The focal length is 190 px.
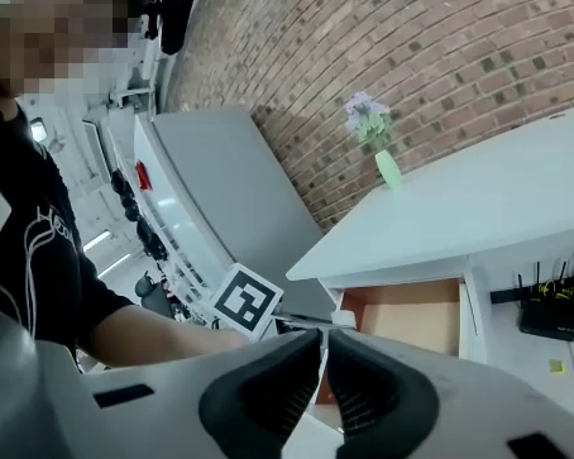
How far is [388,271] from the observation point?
0.311 meters

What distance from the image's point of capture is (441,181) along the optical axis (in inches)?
14.65

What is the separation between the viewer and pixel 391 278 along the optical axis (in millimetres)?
321

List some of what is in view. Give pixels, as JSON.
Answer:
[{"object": "black router", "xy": [544, 315]}]

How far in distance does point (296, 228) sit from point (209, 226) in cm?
44.3

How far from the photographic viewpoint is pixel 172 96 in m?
1.621

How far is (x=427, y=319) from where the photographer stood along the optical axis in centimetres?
33.5

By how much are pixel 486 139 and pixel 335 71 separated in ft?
2.215

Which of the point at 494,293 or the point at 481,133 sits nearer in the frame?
the point at 481,133

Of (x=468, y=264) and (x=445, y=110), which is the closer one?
(x=468, y=264)

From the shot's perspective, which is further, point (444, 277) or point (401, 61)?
point (401, 61)

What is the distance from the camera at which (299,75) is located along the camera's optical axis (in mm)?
790

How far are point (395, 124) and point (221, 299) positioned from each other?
0.832 m

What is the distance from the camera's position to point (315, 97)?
0.800 metres

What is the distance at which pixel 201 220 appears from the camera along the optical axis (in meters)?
0.734

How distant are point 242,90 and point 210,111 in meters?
0.337

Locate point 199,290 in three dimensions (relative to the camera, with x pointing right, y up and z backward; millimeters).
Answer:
(-573, -383, -1181)

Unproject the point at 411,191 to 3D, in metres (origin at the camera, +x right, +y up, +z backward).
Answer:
(0.340, 0.108, -0.451)
